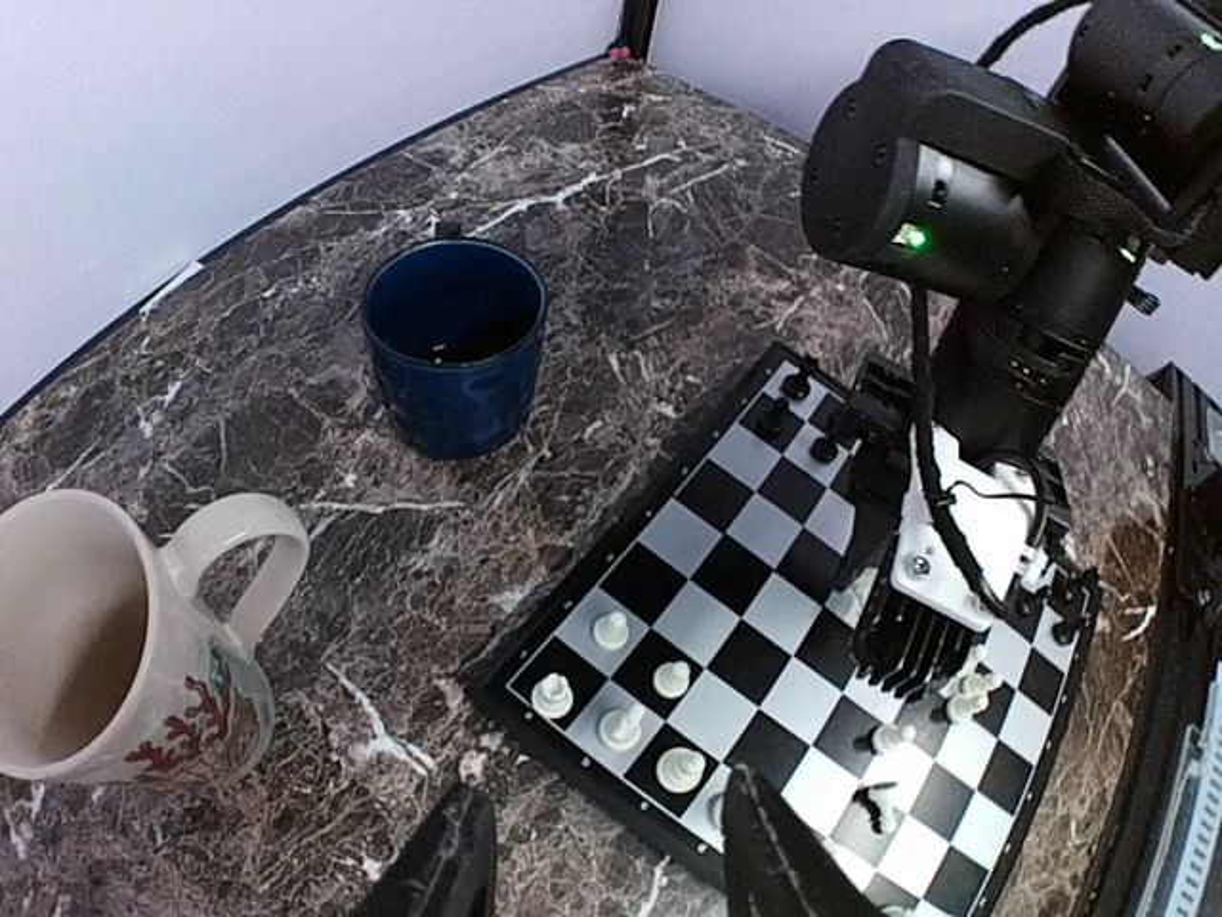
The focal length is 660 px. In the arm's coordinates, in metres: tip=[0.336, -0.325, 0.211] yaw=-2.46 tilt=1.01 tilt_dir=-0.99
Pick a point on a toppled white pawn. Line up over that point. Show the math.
Toppled white pawn: pixel (554, 696)
Going straight down, the gripper lands at: (541, 832)
Gap right in the image ~ 0.004 m
Gap up in the image ~ 0.057 m
Image right, in the arm's axes = (cos(yaw), sin(yaw)) = (cos(-2.46), sin(-2.46)) = (-0.777, -0.630)
Image up, in the arm's axes = (-sin(yaw), cos(yaw)) = (0.630, -0.777)
Move = gap right * image right + gap up * image up = 0.004 * (-0.777, -0.630) + 0.057 * (0.630, -0.777) = (0.033, -0.047) m
Target = tip + move = (0.336, -0.325) + (0.033, -0.047) = (0.369, -0.372) m
Length of the move = sqrt(0.033**2 + (-0.047)**2) = 0.057 m
Lined up before moving (within 0.02 m)? 0.057 >= 0.02, so no
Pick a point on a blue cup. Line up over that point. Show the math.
Blue cup: pixel (455, 306)
Going straight down, the gripper lands at: (541, 832)
Gap right in the image ~ -0.057 m
Gap up in the image ~ 0.256 m
Image right, in the arm's axes = (cos(yaw), sin(yaw)) = (cos(-2.46), sin(-2.46)) = (-0.777, -0.630)
Image up, in the arm's axes = (-sin(yaw), cos(yaw)) = (0.630, -0.777)
Move = gap right * image right + gap up * image up = -0.057 * (-0.777, -0.630) + 0.256 * (0.630, -0.777) = (0.206, -0.163) m
Target = tip + move = (0.336, -0.325) + (0.206, -0.163) = (0.542, -0.488) m
Length of the move = sqrt(0.206**2 + (-0.163)**2) = 0.263 m
Lined up before moving (within 0.02 m)? 0.263 >= 0.02, so no
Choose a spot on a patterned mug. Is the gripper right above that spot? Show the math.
Patterned mug: pixel (96, 606)
Going straight down, the gripper lands at: (541, 832)
Gap right in the image ~ -0.185 m
Gap up in the image ~ 0.060 m
Image right, in the arm's axes = (cos(yaw), sin(yaw)) = (cos(-2.46), sin(-2.46)) = (-0.777, -0.630)
Image up, in the arm's axes = (-sin(yaw), cos(yaw)) = (0.630, -0.777)
Move = gap right * image right + gap up * image up = -0.185 * (-0.777, -0.630) + 0.060 * (0.630, -0.777) = (0.182, 0.070) m
Target = tip + move = (0.336, -0.325) + (0.182, 0.070) = (0.518, -0.255) m
Length of the move = sqrt(0.182**2 + 0.070**2) = 0.195 m
Lined up (within 0.02 m)? 0.195 >= 0.02, so no
